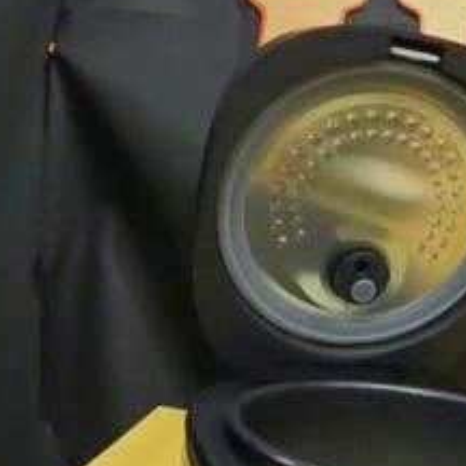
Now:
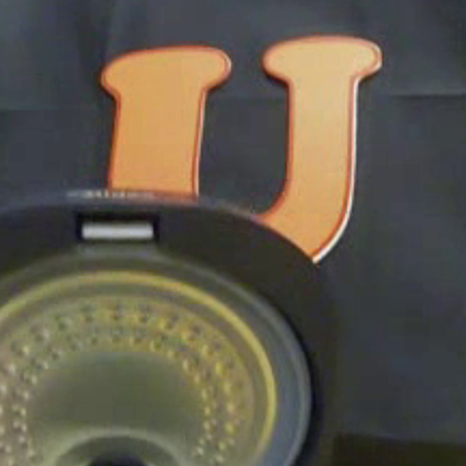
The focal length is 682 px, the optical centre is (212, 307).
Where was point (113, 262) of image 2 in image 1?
[403, 79]
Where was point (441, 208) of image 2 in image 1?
out of view
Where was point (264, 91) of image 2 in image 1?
[396, 21]
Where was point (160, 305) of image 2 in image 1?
[424, 122]
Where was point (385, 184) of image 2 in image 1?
out of view
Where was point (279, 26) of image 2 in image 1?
out of view
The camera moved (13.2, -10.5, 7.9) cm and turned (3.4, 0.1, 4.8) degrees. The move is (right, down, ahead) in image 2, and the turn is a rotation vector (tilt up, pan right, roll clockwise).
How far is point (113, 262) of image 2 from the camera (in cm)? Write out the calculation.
Match in image 1: (403, 79)
Lens distortion: too large to triangulate
Depth by eye ~ 26.9 cm
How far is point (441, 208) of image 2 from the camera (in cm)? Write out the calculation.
Match in image 1: out of view, so can't triangulate
Depth by eye ~ 59.3 cm
